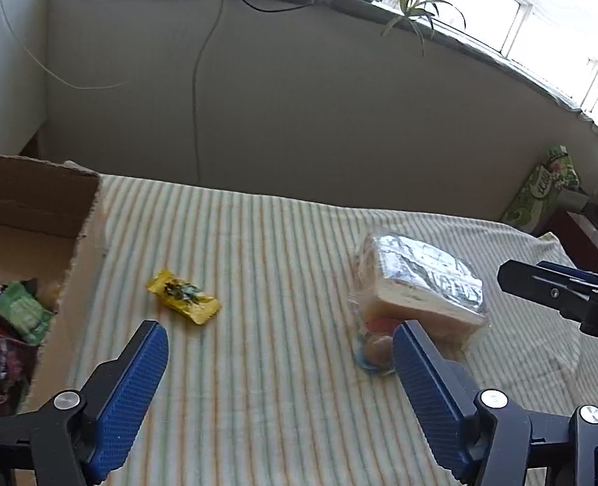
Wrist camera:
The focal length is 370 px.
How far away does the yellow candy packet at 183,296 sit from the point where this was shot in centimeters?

~23.3 cm

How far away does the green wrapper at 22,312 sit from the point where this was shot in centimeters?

~16.0 cm

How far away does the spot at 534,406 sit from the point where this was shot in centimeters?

~24.7 cm

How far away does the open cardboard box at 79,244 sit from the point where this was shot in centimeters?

~16.5 cm

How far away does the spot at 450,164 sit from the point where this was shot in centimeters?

~81.1 cm

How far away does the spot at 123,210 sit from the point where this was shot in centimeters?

~28.1 cm

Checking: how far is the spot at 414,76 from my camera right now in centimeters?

~64.1 cm

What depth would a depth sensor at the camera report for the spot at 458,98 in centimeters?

~69.2 cm

